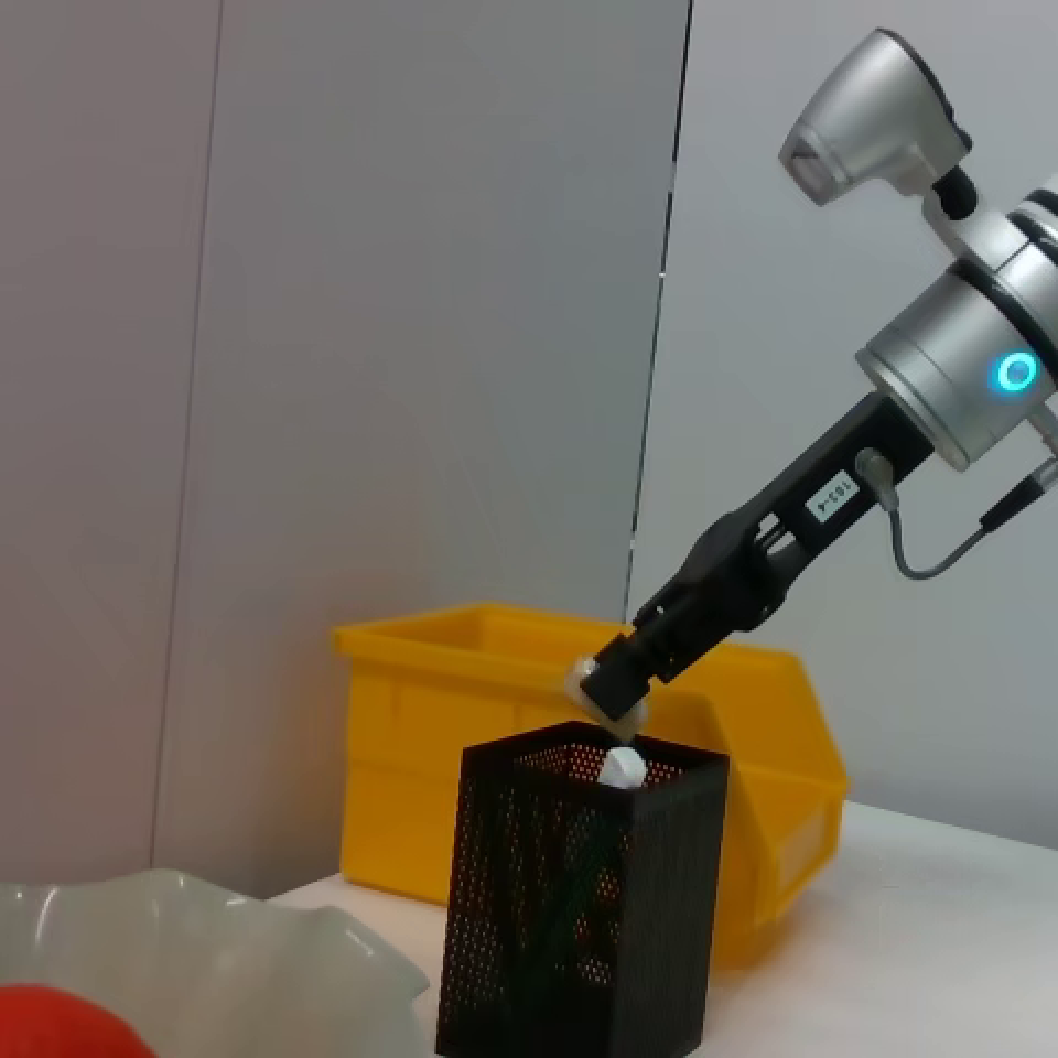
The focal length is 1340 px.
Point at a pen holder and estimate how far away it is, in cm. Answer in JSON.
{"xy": [580, 915], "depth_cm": 44.5}
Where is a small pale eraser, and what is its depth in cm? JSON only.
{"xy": [624, 770], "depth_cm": 43.3}
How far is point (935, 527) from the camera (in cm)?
87.8
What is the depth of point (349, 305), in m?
0.651
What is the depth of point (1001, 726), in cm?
87.4
